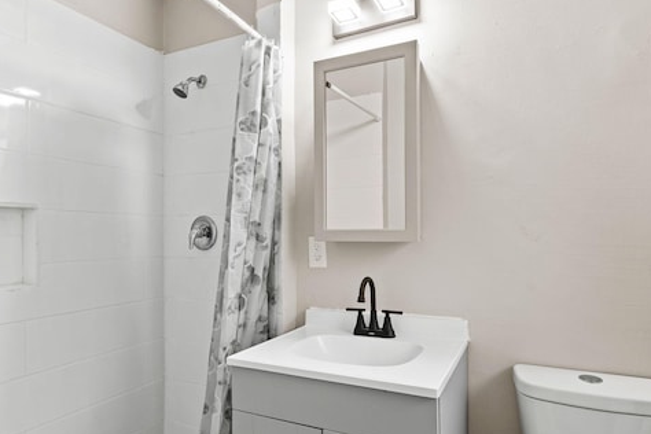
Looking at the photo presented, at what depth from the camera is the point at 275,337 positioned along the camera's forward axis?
1.68m

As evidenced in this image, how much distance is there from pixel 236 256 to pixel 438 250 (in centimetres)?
76

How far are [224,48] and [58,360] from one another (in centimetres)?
161

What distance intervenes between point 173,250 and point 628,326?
200cm

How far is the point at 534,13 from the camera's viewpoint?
1.42m

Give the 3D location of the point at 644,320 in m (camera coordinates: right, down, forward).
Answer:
(0.98, 0.32, 1.21)

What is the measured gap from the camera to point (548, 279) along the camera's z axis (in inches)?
53.0

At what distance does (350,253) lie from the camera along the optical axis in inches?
66.1

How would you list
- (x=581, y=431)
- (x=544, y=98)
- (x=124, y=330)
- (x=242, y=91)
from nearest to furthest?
(x=581, y=431), (x=544, y=98), (x=242, y=91), (x=124, y=330)

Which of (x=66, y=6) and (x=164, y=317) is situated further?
(x=164, y=317)

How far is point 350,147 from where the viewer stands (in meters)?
1.64

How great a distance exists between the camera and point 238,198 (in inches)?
62.6

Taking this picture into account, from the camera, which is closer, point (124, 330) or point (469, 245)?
point (469, 245)

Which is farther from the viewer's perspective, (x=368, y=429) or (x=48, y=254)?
(x=48, y=254)

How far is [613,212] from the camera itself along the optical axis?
1268 mm

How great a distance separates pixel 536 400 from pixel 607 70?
3.42 ft

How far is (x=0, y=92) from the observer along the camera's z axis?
62.3 inches

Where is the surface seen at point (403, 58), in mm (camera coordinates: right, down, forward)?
(288, -581, 1549)

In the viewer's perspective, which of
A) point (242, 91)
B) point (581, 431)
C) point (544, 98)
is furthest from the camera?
point (242, 91)

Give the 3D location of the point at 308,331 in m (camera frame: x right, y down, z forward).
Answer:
(-0.07, 0.47, 1.66)

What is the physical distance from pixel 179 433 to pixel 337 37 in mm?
2069

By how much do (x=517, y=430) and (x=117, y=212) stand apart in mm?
1923

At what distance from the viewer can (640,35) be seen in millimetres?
1265
